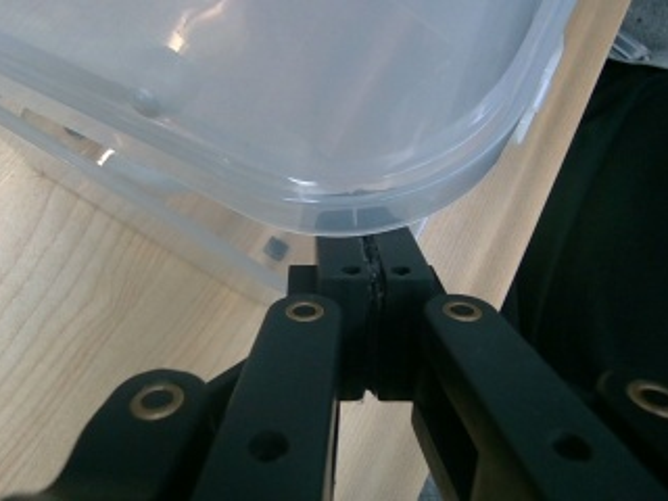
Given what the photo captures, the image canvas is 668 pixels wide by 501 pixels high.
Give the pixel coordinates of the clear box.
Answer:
[224, 107]

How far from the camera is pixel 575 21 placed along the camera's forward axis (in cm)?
32.4

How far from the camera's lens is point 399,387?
0.296ft

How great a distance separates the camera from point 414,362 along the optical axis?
0.089 meters

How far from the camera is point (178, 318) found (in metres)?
0.221

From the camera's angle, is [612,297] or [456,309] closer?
[456,309]

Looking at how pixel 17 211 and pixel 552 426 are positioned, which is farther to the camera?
pixel 17 211

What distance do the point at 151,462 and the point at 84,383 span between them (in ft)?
0.609

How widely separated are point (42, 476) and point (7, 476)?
0.046ft

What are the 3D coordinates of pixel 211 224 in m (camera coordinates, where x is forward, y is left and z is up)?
(0.234, 0.063, 0.014)

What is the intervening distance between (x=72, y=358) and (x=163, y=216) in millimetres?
79

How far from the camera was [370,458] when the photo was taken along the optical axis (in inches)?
9.08

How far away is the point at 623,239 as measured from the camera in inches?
10.70

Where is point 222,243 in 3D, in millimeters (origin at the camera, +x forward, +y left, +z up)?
(233, 58, 4)

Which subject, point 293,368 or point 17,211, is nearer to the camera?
point 293,368

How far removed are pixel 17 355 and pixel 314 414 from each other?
204 millimetres

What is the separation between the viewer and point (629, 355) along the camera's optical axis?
249 mm

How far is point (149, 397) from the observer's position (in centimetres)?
6.1
